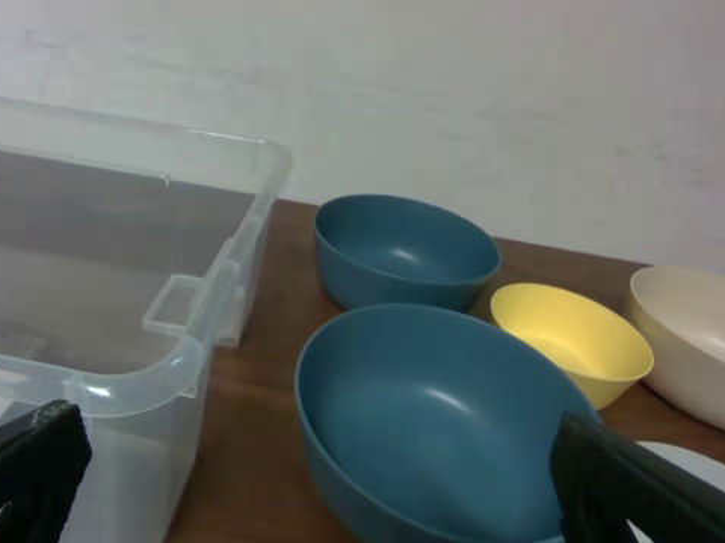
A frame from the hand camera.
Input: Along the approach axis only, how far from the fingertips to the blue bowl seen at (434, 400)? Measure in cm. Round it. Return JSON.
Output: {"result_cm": 20}
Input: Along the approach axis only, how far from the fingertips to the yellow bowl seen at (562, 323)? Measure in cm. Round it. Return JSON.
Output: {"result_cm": 30}
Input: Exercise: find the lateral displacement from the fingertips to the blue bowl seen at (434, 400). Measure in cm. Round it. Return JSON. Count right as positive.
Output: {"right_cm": 8}
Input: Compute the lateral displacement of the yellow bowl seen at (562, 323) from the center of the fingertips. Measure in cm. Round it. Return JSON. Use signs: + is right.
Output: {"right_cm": 22}
